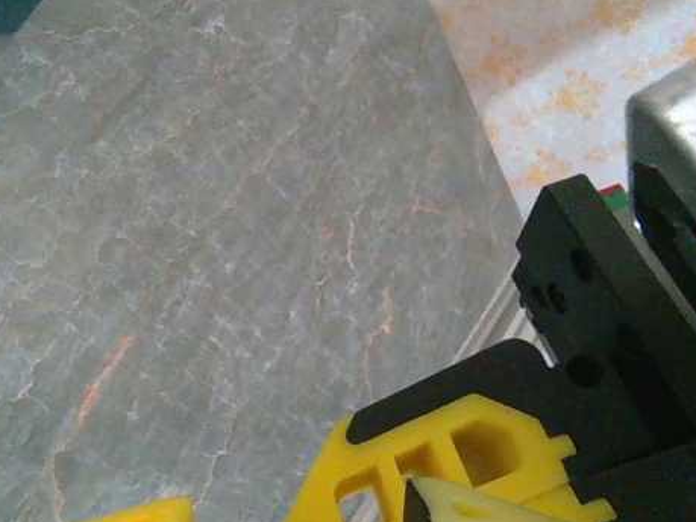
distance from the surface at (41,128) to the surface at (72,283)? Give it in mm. 80 millimeters
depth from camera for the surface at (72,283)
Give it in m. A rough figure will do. 0.28 meters
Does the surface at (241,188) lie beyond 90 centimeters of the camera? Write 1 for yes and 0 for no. 0
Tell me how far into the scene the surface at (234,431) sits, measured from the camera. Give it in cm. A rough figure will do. 34 centimeters
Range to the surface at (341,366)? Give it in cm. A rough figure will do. 43 centimeters
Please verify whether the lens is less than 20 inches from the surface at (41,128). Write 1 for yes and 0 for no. 1
